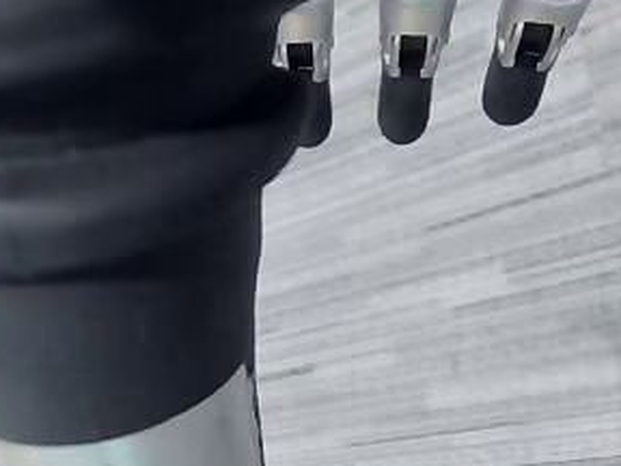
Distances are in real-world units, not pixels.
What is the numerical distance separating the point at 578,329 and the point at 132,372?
65.2 cm

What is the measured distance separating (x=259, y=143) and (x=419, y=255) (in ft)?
2.413

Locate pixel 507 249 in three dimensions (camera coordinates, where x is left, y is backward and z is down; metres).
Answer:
(-0.218, -0.709, 0.017)

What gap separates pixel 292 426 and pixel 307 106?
78.4cm

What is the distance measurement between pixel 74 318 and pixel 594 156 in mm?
713

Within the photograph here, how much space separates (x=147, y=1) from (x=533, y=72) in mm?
144

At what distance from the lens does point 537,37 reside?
0.150 m

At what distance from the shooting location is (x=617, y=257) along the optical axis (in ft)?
2.081

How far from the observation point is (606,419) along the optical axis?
594 mm

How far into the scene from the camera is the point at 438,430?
2.263ft

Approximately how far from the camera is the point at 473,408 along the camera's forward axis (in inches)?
26.55

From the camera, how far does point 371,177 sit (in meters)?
0.860

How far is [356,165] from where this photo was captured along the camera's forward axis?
883 mm

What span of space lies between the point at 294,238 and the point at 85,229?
860 millimetres

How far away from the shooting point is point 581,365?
0.623m

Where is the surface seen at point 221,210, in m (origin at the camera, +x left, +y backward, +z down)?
(0.007, -0.053, -0.002)

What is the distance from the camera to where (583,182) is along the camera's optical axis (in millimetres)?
681

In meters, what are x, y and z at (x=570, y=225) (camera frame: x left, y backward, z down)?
(-0.273, -0.673, -0.008)
